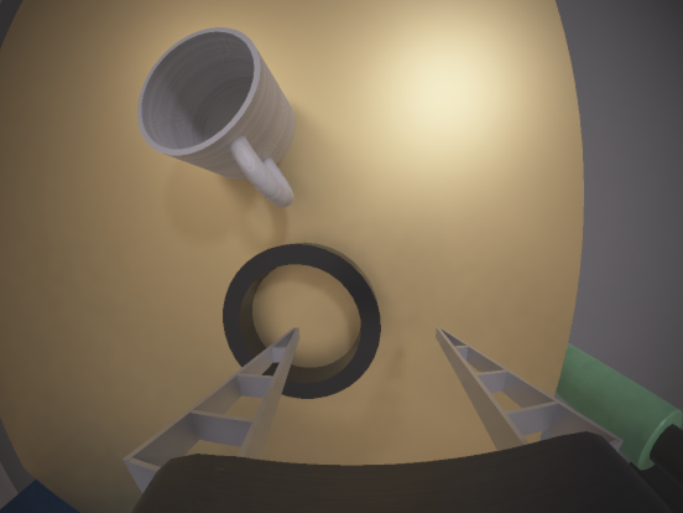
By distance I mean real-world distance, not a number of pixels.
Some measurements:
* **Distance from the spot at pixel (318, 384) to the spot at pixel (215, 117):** 196 mm
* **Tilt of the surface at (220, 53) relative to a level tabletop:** 90°
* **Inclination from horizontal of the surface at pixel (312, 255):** 0°
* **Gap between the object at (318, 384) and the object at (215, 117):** 23 mm
